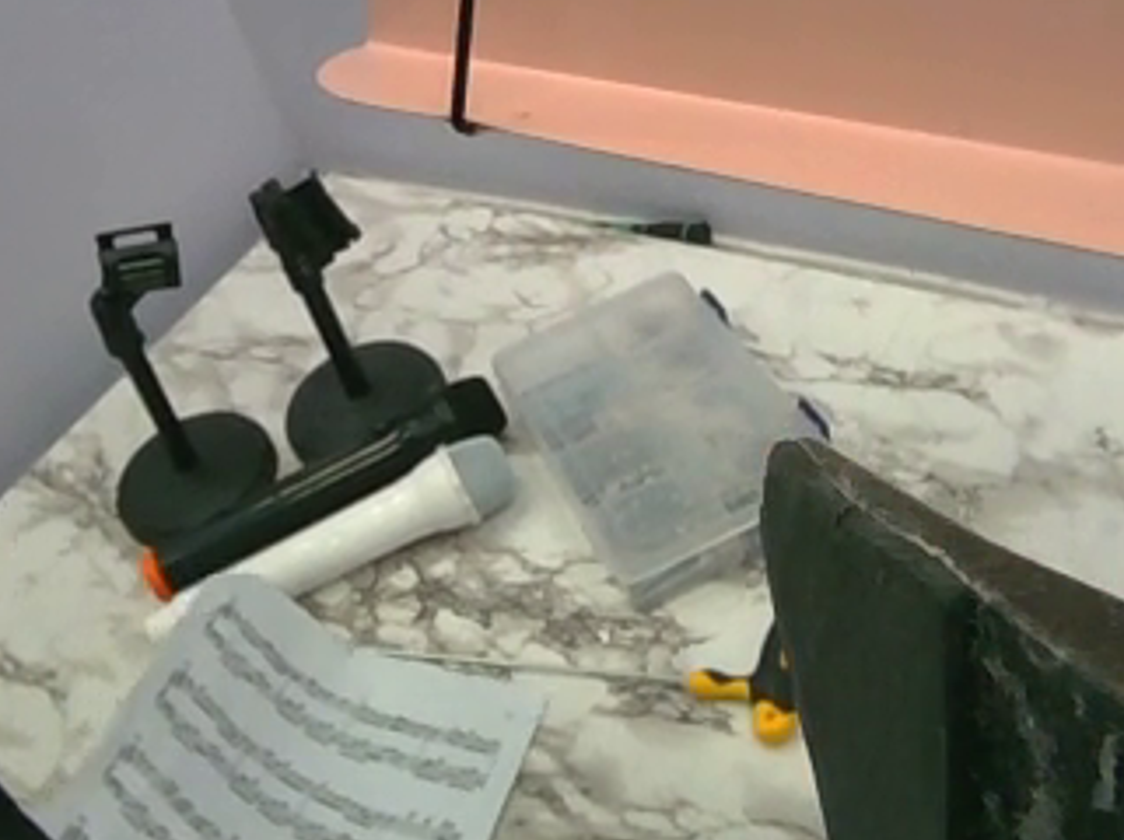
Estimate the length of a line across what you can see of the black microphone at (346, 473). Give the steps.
Actual size ~ 23.9 cm
Edges: (144, 574), (495, 399)
Size in pixels = sqrt((495 - 144)**2 + (574 - 399)**2) = 392 px
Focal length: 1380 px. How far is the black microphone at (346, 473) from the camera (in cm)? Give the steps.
Depth = focal length * actual size / size in pixels = 1380 * 23.9 / 392 = 84.1 cm
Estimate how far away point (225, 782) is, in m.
0.738
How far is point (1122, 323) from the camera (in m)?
0.788
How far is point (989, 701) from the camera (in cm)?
8.8
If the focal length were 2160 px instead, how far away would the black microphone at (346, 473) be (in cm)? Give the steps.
Depth = focal length * actual size / size in pixels = 2160 * 23.9 / 392 = 131.7 cm
